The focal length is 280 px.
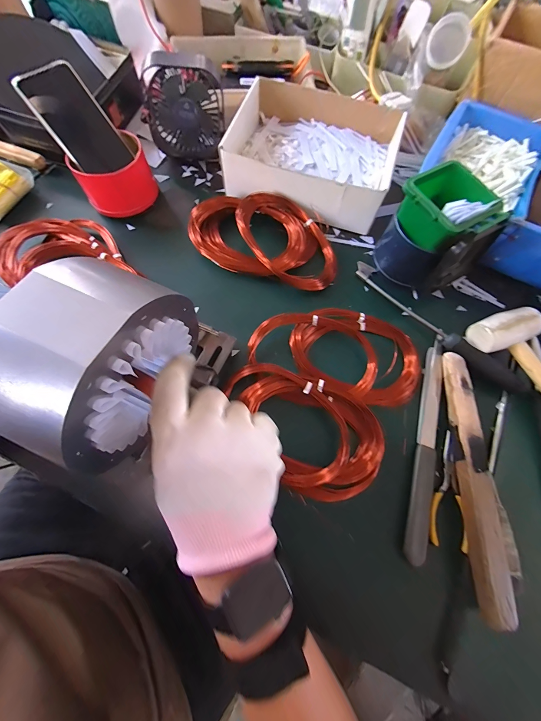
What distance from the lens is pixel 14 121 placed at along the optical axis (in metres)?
0.41

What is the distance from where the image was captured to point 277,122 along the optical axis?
1.589ft

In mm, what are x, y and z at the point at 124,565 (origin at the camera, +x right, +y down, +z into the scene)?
(-202, 285, 394)

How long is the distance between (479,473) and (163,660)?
429mm

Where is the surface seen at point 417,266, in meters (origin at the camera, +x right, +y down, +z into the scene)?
(0.195, -0.125, 0.378)

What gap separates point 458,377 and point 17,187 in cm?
67.1

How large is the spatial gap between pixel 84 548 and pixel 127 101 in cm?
72.4

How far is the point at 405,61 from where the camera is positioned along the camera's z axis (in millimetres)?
483

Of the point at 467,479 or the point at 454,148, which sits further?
the point at 454,148

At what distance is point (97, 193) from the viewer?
15.82 inches

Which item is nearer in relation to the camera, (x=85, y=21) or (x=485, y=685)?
(x=485, y=685)

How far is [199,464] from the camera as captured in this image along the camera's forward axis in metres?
0.18

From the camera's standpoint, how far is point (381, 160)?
18.09 inches

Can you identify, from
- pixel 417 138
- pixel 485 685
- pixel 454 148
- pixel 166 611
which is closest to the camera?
pixel 485 685

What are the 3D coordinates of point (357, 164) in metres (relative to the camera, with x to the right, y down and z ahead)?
(0.137, -0.308, 0.447)

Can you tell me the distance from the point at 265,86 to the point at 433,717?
124.5 cm

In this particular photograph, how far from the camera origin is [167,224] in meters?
0.43

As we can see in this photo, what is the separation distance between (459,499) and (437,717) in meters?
0.68

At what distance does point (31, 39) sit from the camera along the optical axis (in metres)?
0.46

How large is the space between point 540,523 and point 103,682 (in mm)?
483

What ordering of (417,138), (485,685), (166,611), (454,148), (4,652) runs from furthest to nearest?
(417,138)
(454,148)
(166,611)
(485,685)
(4,652)

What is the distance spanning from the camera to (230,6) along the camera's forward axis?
21.44 inches

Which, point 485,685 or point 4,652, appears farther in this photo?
point 485,685
